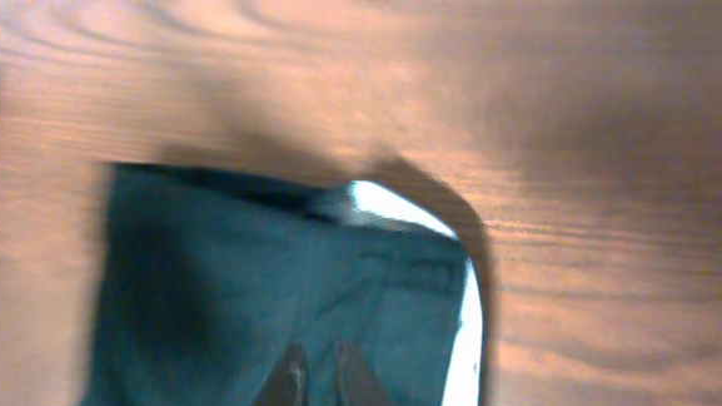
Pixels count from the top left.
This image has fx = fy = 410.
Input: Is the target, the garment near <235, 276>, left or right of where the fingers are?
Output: left
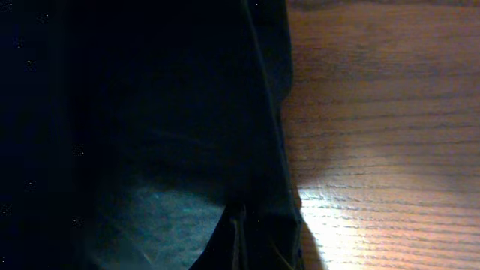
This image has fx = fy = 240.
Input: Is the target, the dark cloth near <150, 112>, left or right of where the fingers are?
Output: left
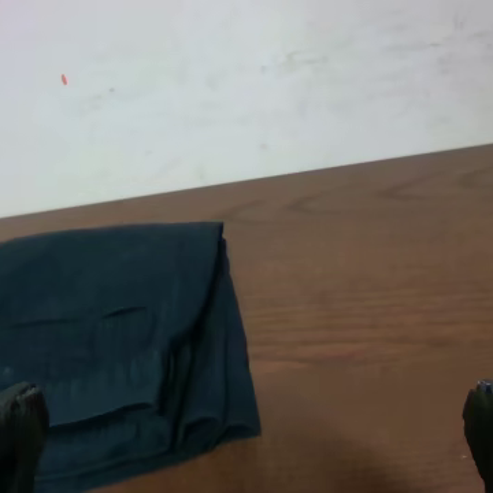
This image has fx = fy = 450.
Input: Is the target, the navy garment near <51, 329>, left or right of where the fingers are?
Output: left
